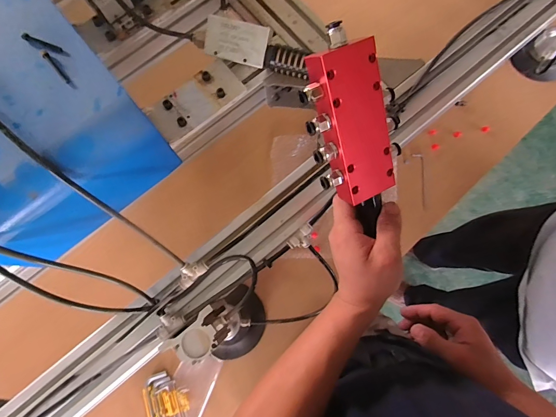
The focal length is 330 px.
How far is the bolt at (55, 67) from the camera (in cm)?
37.4
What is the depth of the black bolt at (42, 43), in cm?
38.0
